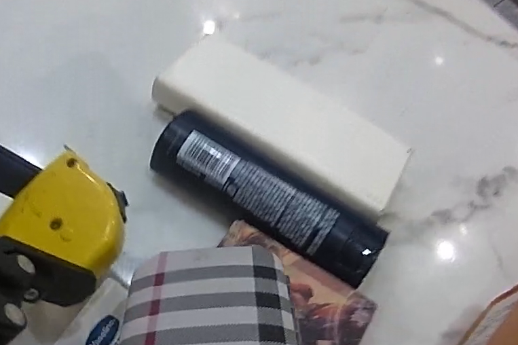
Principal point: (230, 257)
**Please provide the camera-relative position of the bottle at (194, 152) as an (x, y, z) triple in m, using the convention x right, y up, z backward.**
(-0.009, 0.050, -0.274)

